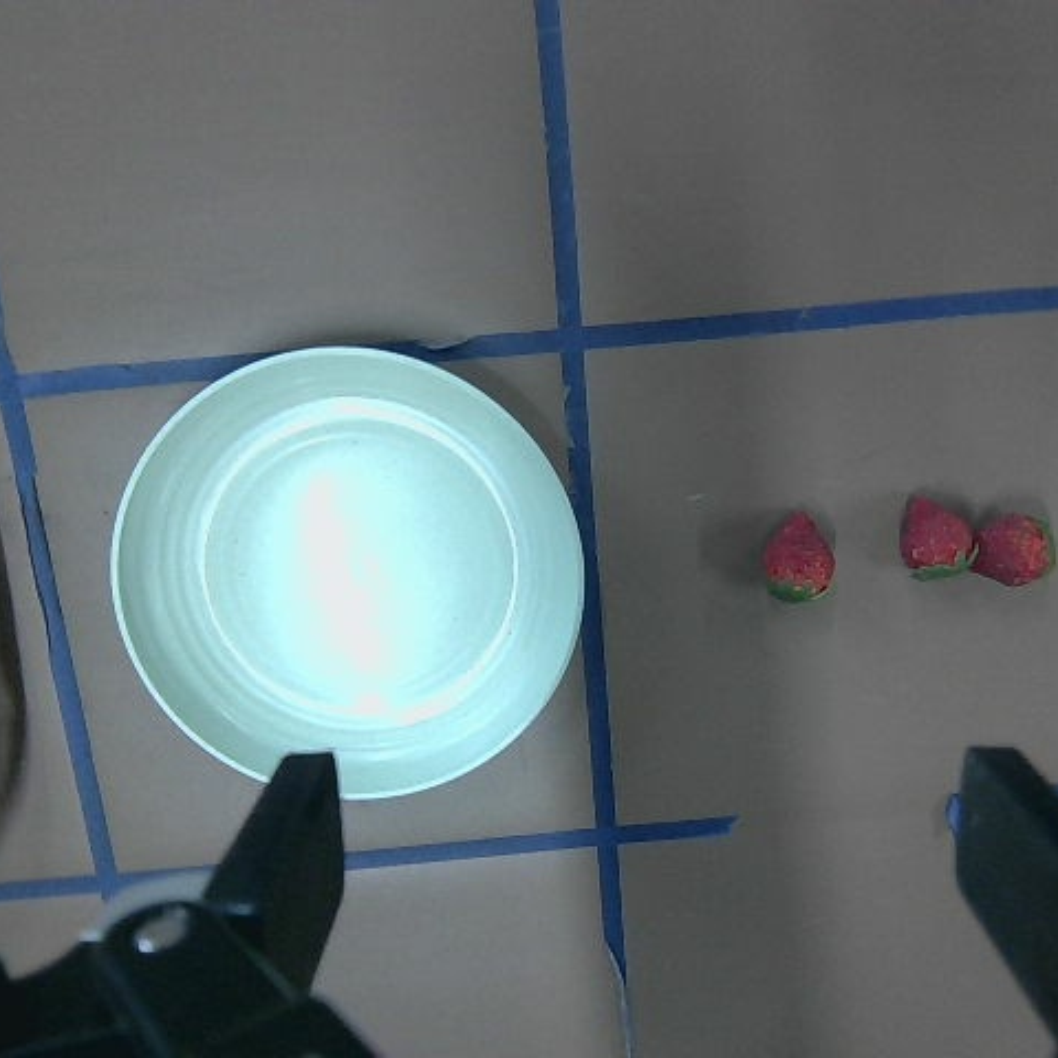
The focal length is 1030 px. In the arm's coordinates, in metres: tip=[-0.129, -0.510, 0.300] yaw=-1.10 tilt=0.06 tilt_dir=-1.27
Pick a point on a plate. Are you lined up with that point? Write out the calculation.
Plate: at (347, 567)
Where the gripper would land: (571, 468)
Error right in the image ≈ -0.100 m
Error up in the image ≈ -0.041 m
Image right, in the arm's axes = (cos(yaw), sin(yaw)) = (cos(-1.10), sin(-1.10)) = (0.454, -0.891)
Image up, in the arm's axes = (-sin(yaw), cos(yaw)) = (0.891, 0.454)
Move = error right × image right + error up × image up = -0.100 × (0.454, -0.891) + (-0.041) × (0.891, 0.454) = (-0.082, 0.070) m
New position = tip + move = (-0.129, -0.510) + (-0.082, 0.070) = (-0.211, -0.440) m
Length of the move = √((-0.082)² + 0.070²) = 0.108 m
Lined up (within 0.02 m)? 0.108 ≥ 0.02, so no
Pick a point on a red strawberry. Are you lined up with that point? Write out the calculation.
Red strawberry: at (799, 560)
Where the gripper would land: (571, 468)
Error right in the image ≈ 0.095 m
Error up in the image ≈ -0.038 m
Image right, in the arm's axes = (cos(yaw), sin(yaw)) = (cos(-1.10), sin(-1.10)) = (0.454, -0.891)
Image up, in the arm's axes = (-sin(yaw), cos(yaw)) = (0.891, 0.454)
Move = error right × image right + error up × image up = 0.095 × (0.454, -0.891) + (-0.038) × (0.891, 0.454) = (0.009, -0.102) m
New position = tip + move = (-0.129, -0.510) + (0.009, -0.102) = (-0.120, -0.612) m
Length of the move = √(0.009² + (-0.102)²) = 0.102 m
Lined up (within 0.02 m)? 0.102 ≥ 0.02, so no
